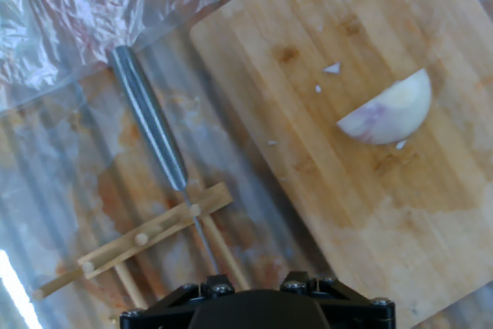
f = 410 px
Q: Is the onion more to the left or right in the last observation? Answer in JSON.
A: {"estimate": "right"}
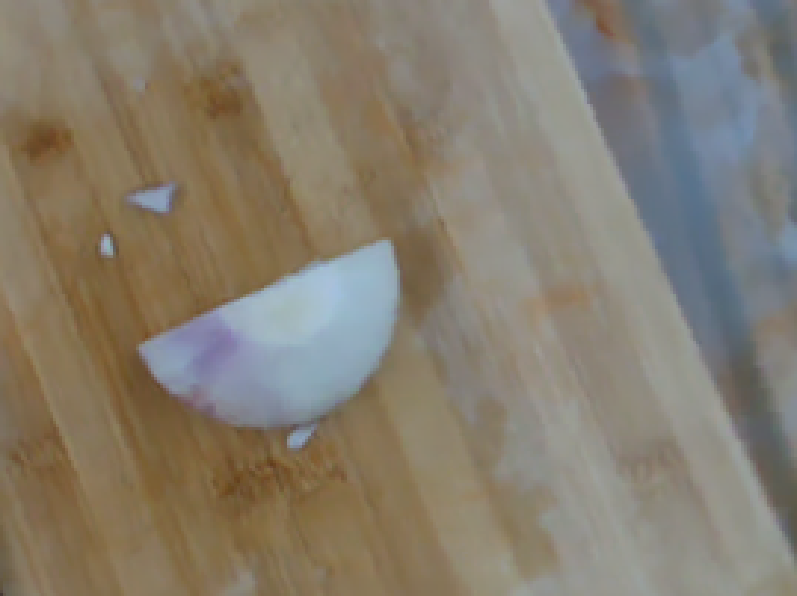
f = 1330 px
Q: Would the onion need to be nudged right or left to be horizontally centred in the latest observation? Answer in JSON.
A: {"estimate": "right"}
